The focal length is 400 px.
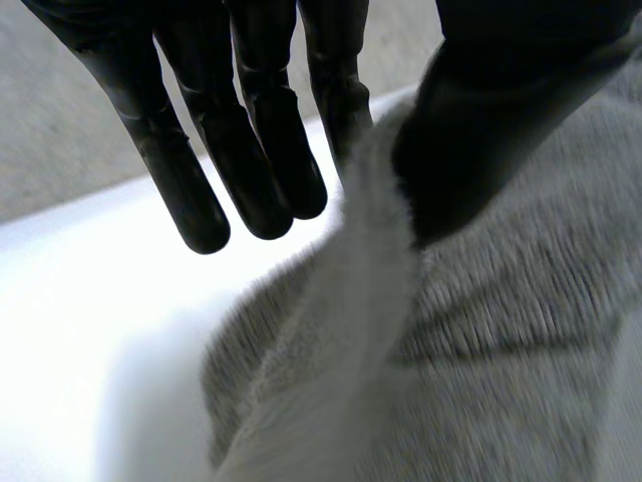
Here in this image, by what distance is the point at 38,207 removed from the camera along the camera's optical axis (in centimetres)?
55.2

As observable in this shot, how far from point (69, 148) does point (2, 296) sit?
0.894 ft

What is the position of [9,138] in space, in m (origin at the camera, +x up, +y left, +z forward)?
(0.140, 0.412, 0.515)

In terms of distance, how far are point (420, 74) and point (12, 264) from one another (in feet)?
2.723

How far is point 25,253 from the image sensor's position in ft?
1.425

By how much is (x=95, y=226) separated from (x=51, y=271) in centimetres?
9.7

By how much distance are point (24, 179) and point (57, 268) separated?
0.784 feet

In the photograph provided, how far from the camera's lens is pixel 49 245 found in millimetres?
443

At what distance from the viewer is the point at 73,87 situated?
21.20 inches

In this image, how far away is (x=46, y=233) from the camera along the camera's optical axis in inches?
18.77

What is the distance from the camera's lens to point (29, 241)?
0.463 metres

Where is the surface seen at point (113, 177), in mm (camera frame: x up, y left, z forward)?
(102, 316, 595)

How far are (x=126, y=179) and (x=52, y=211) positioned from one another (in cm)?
11.0

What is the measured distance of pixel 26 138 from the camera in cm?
52.5

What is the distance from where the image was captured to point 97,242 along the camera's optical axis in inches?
16.66

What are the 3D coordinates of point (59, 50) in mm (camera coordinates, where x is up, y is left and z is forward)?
(258, 349, 520)

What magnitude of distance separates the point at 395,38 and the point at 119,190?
62.1 centimetres

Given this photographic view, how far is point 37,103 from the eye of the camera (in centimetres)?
52.2
